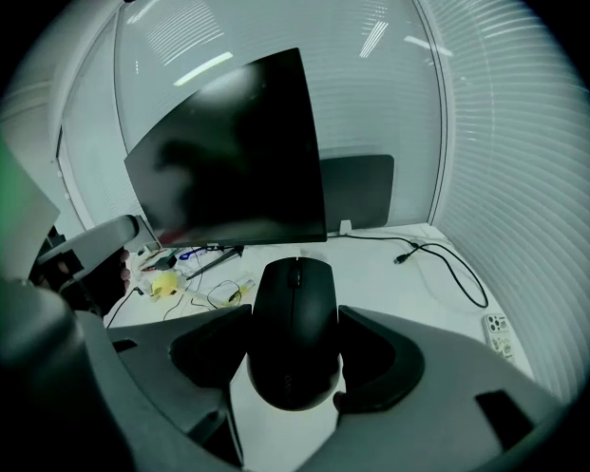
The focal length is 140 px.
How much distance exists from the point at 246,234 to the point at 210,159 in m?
0.183

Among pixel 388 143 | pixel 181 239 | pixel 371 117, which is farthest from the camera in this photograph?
pixel 181 239

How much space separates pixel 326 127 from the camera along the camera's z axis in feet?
1.151

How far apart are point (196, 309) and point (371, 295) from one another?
17.70 inches

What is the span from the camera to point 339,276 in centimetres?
34.6

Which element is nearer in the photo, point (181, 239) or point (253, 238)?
point (253, 238)

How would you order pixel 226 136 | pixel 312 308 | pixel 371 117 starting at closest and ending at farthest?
1. pixel 312 308
2. pixel 226 136
3. pixel 371 117

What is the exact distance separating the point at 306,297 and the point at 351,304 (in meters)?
0.234

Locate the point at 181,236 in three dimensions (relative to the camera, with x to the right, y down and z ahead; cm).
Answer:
(-36.1, 0.0, 38.9)

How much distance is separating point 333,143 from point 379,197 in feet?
0.698

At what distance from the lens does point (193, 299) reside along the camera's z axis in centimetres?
35.2

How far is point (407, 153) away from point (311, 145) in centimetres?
37.2

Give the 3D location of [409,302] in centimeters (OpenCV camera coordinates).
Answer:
(24.8, 14.3, 24.4)

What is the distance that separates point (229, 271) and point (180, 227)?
0.207 m

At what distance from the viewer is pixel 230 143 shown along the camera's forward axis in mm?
225

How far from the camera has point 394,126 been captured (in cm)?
31.2

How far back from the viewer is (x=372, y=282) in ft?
1.017

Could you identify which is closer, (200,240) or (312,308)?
(312,308)

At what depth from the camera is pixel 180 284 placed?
41.1 centimetres

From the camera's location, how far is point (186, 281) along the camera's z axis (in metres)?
0.420

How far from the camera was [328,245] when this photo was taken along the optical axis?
0.452m

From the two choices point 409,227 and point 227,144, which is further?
point 409,227

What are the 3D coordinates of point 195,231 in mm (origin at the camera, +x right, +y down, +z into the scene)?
(-286, -14, 363)
